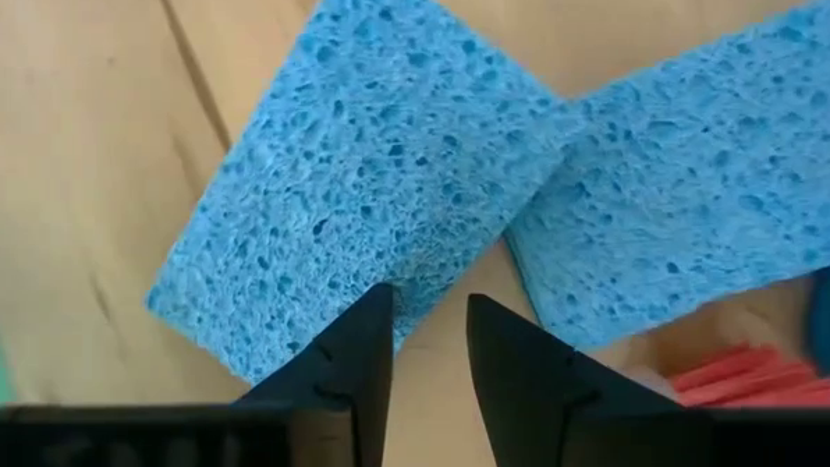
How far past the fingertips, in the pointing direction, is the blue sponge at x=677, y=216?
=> 0.8 centimetres
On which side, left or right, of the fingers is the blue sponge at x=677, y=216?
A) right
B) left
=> A)
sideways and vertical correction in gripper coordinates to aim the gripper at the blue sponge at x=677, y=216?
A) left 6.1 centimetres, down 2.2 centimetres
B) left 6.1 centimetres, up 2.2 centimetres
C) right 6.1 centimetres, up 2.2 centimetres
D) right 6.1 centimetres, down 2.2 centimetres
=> C)
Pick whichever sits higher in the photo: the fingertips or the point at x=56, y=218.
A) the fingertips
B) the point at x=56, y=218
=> B)
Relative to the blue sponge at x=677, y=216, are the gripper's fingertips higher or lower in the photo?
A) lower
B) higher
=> A)
